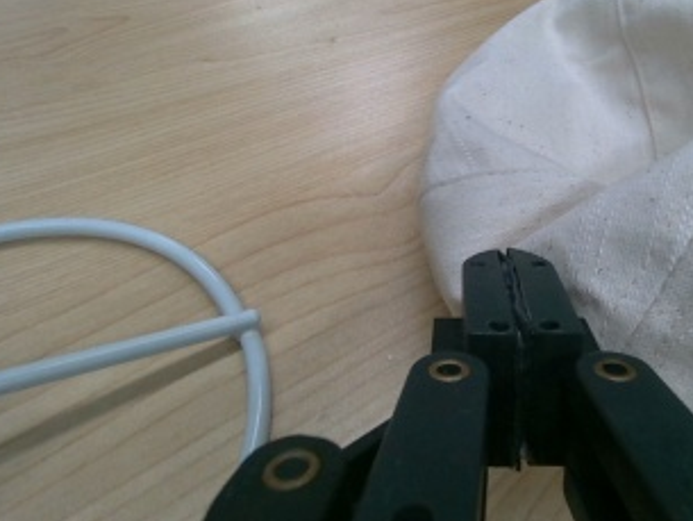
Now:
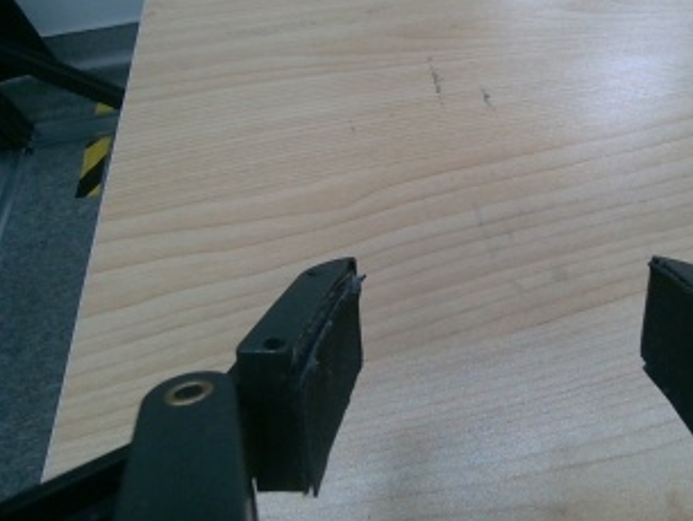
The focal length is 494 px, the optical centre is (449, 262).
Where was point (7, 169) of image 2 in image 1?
out of view
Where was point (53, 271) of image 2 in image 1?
out of view
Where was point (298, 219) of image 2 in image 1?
out of view
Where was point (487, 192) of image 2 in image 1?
out of view
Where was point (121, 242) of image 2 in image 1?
out of view
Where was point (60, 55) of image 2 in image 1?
out of view
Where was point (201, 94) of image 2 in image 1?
out of view
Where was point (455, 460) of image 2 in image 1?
out of view
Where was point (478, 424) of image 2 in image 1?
out of view
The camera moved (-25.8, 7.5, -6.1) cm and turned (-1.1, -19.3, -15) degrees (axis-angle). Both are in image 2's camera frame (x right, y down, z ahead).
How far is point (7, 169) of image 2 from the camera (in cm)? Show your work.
Match in image 1: out of view, so can't triangulate
Depth: about 102.2 cm
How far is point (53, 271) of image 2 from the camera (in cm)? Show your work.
Match in image 1: out of view, so can't triangulate
Depth: about 87.5 cm
